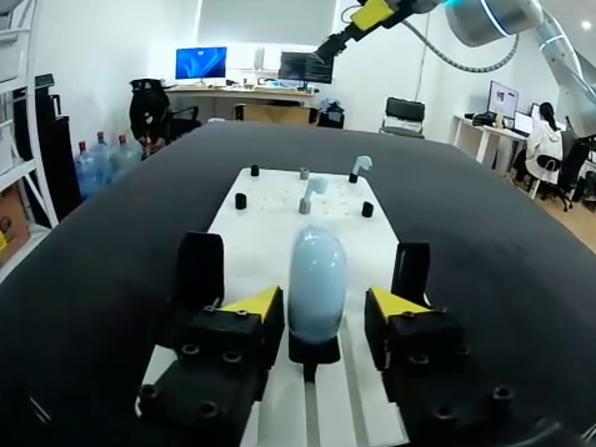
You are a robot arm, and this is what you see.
The span of the light-blue earbud case from edge to edge is 0.021 m.
